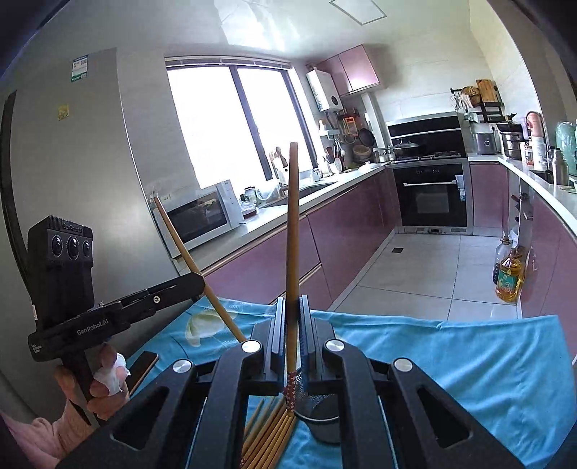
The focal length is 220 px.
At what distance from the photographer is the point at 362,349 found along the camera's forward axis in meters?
0.336

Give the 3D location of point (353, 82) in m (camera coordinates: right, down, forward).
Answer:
(0.772, -2.008, 2.023)

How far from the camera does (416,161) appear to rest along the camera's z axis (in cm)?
183.3

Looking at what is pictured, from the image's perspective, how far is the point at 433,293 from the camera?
1.334 m

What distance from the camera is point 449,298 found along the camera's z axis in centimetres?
121.2

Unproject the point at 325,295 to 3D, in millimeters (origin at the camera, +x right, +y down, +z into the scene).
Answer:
(238, 300, 1430)

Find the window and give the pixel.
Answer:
(237, 122)

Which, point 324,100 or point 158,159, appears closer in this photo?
point 158,159

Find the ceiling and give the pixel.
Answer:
(273, 25)

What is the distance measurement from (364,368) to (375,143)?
2993 millimetres

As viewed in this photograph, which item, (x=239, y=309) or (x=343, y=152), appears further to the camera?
(x=343, y=152)

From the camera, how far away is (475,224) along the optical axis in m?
1.640

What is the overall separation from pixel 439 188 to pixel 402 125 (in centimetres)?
91.1

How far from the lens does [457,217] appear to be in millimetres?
1771

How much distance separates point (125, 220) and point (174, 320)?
34.7cm

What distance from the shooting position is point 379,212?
6.745ft

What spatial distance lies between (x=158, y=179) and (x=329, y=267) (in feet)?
4.058

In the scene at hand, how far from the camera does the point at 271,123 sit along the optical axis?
196.0 centimetres

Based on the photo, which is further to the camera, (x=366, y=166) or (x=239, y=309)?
(x=366, y=166)
